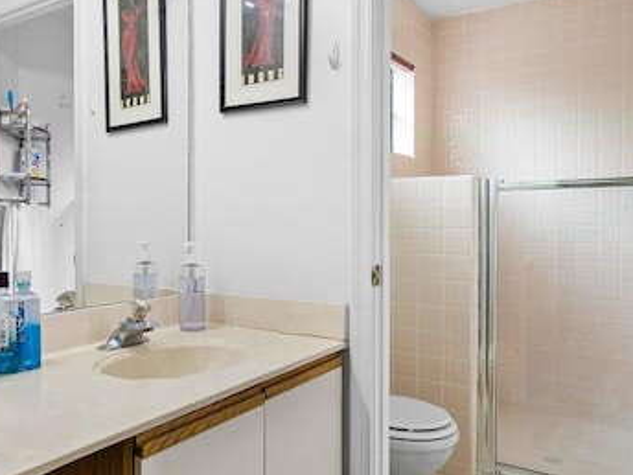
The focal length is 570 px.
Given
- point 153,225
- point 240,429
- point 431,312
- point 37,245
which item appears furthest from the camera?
point 431,312

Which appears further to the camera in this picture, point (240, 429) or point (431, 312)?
point (431, 312)

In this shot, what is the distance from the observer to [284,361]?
1.37 meters

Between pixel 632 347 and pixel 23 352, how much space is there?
2.71 meters

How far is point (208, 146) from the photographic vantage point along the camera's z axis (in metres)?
1.83

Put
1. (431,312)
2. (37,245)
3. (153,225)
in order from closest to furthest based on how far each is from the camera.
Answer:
(37,245) → (153,225) → (431,312)

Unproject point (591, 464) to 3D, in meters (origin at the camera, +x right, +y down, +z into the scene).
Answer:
(1.22, 1.02, 2.80)

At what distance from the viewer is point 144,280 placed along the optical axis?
5.61ft

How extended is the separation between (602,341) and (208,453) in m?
2.45

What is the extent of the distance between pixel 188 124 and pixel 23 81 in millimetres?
569

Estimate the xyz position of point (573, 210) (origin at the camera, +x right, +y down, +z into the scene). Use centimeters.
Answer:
(125, -14, 303)

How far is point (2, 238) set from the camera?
133 centimetres

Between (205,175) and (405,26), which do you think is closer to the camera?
(205,175)

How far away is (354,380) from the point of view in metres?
1.62

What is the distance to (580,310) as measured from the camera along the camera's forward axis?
3.03m

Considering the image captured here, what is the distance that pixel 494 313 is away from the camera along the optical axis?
289 cm

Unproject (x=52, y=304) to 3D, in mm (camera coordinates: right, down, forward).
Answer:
(-717, 183, 1466)

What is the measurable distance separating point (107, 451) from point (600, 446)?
8.52ft

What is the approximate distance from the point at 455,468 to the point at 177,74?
2.10 m

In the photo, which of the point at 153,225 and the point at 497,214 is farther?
the point at 497,214

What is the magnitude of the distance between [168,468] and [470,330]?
6.42 feet

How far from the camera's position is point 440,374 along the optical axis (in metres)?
2.77

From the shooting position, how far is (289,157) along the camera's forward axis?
5.53ft
